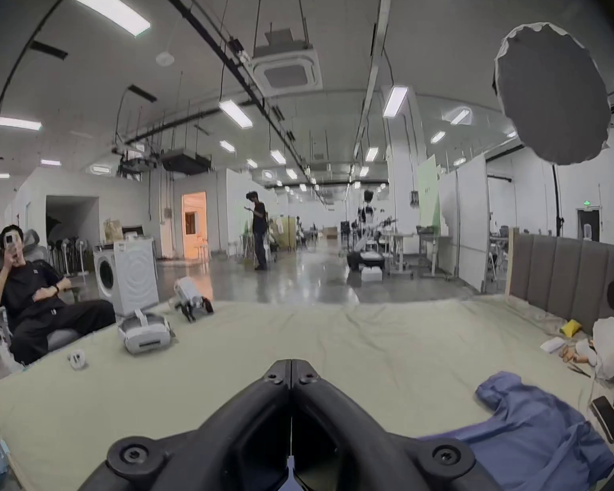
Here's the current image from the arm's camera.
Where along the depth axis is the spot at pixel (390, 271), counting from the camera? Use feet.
12.7
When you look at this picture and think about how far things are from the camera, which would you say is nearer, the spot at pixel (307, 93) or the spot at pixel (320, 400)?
spot at pixel (320, 400)
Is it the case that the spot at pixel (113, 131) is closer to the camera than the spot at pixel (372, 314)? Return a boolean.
False
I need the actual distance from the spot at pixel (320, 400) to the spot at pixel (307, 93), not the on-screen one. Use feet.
23.5
